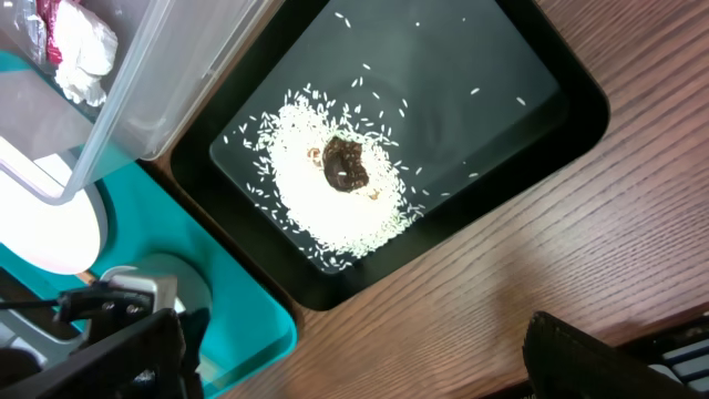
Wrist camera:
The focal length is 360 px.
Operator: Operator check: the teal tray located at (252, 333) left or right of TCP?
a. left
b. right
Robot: a
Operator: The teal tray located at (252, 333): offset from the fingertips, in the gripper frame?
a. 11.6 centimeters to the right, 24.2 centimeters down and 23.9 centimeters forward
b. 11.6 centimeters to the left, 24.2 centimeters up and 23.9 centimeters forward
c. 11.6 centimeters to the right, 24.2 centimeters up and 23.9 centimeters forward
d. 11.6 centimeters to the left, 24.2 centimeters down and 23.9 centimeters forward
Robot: d
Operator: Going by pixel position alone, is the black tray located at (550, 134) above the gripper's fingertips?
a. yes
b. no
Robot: a
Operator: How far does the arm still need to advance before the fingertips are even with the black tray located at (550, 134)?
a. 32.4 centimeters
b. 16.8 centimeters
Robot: b
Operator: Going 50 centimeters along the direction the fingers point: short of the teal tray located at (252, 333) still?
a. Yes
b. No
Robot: b
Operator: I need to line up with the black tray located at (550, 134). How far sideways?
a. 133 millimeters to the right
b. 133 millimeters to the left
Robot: a
